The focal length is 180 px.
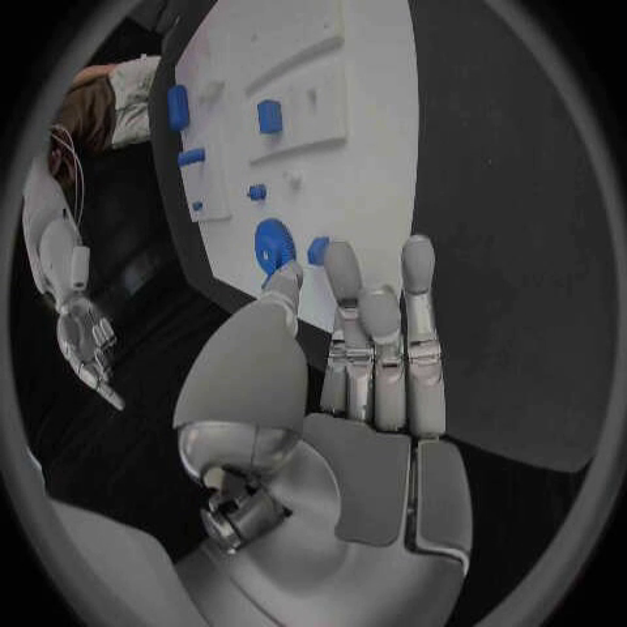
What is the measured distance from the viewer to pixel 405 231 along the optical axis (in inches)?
4.88

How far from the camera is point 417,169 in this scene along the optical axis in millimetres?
100

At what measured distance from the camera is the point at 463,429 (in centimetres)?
16.9

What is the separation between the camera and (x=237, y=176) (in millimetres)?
187

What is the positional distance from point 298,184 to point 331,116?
6.2cm

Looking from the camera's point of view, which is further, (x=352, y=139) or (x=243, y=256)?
(x=243, y=256)

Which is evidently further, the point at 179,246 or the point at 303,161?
the point at 179,246

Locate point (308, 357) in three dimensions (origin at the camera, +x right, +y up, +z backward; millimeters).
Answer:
(-14, -55, -282)

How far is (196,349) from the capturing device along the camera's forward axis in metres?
0.819

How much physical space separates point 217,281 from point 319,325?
29.5cm

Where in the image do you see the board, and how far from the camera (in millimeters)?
(379,196), 123 millimeters

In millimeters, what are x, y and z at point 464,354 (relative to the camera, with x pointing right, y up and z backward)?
(145, -32, -138)

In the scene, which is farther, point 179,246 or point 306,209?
point 179,246

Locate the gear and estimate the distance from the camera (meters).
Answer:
(272,243), 0.180 meters

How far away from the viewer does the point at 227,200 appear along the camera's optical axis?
0.213 meters

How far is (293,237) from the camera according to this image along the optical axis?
18.6 centimetres

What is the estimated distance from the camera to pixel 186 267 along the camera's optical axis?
50.8cm

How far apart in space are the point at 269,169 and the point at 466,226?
7.37 inches

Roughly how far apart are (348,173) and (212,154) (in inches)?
7.61
